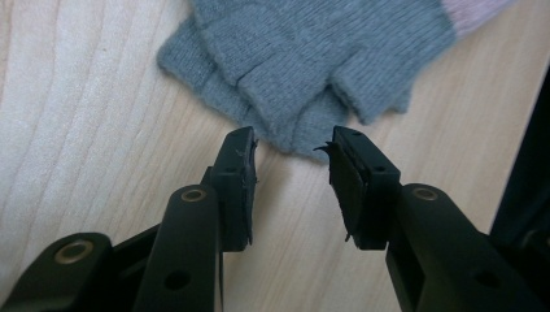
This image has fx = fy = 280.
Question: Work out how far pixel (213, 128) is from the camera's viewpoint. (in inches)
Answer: 5.1 inches

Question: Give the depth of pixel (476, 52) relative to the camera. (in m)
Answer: 0.161 metres

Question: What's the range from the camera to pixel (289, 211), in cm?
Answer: 13.6 centimetres

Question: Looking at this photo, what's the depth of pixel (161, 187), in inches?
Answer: 4.9 inches

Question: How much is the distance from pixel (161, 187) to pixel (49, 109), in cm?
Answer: 5.5 centimetres

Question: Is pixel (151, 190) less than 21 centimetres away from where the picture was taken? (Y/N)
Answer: Y

